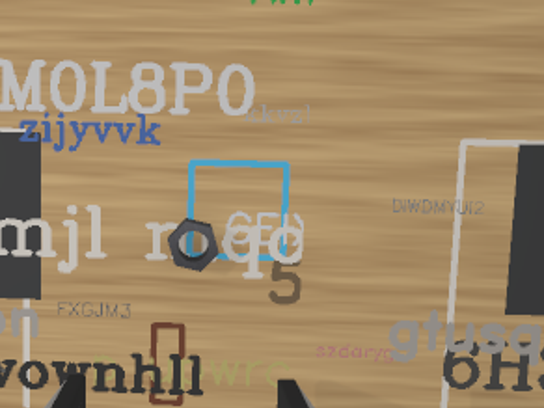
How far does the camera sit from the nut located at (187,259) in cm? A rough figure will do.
Approx. 23 centimetres
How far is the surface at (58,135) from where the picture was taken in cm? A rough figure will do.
Approx. 22 centimetres
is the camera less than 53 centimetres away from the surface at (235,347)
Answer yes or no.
Yes
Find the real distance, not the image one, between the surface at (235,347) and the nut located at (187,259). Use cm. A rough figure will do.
Approx. 5 centimetres
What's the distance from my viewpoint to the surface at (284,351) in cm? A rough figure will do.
Approx. 25 centimetres
